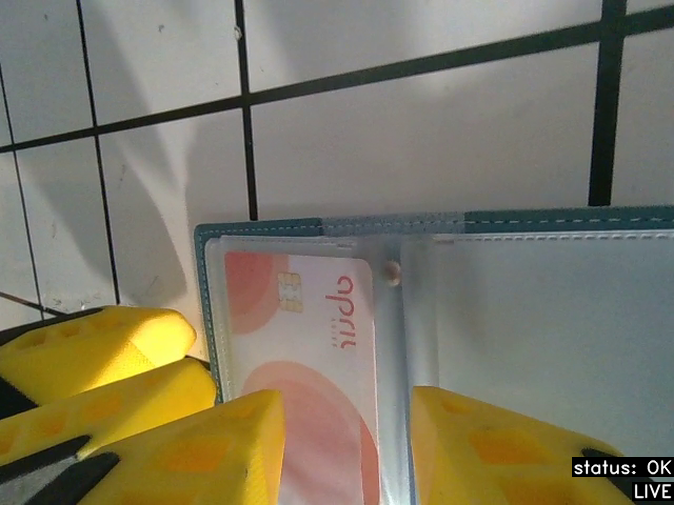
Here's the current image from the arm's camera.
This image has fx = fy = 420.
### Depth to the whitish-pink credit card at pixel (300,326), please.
12.9 cm.

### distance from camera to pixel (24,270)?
27.1 cm.

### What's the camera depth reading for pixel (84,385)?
14.7 cm.

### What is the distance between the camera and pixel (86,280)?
22.2 cm.

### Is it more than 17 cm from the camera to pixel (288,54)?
No.

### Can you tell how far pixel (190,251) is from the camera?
16.5 cm.

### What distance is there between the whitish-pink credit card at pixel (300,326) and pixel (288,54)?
8.2 cm.

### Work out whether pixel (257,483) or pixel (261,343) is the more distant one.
Pixel (261,343).

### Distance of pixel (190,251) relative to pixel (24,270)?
18.1 cm.

